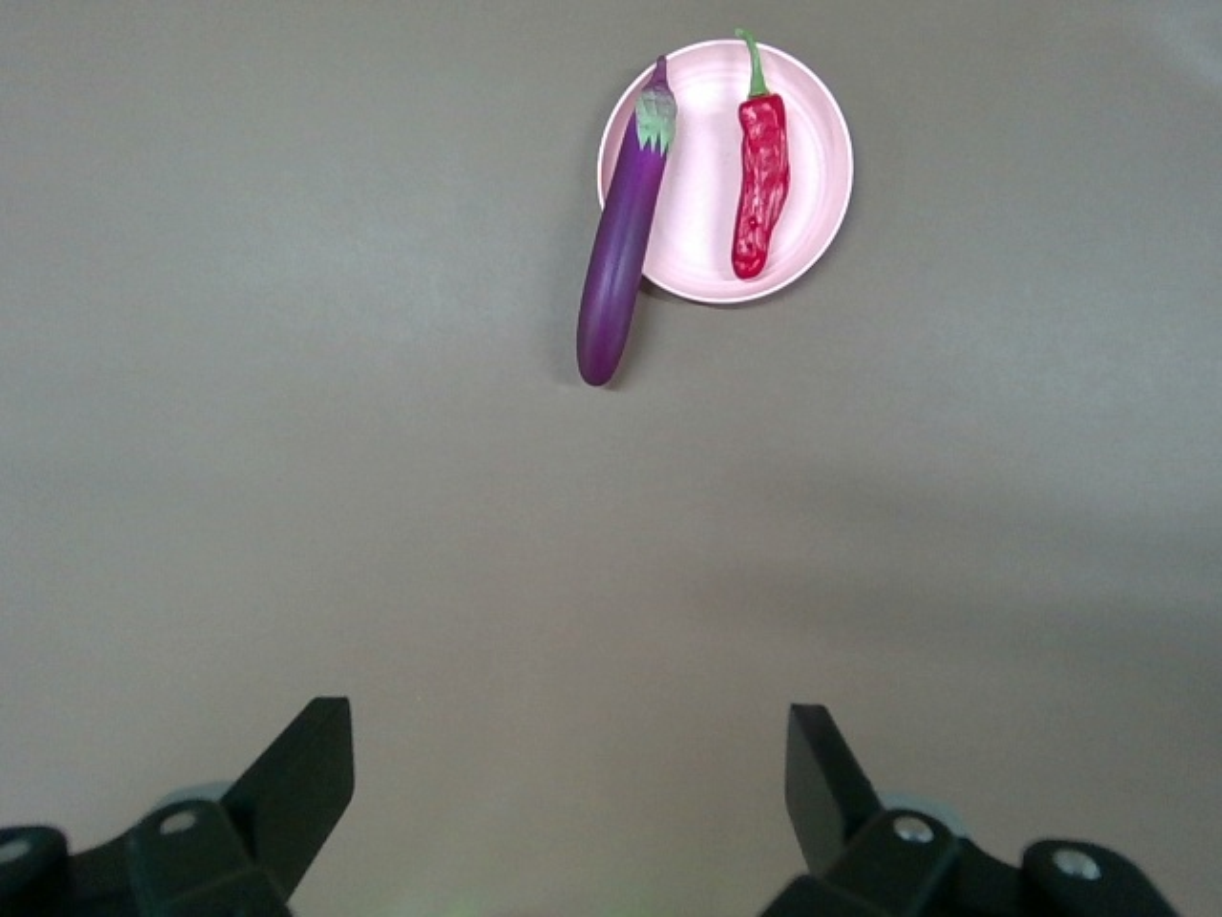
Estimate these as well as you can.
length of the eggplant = 24.2 cm.
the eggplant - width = 3.7 cm.
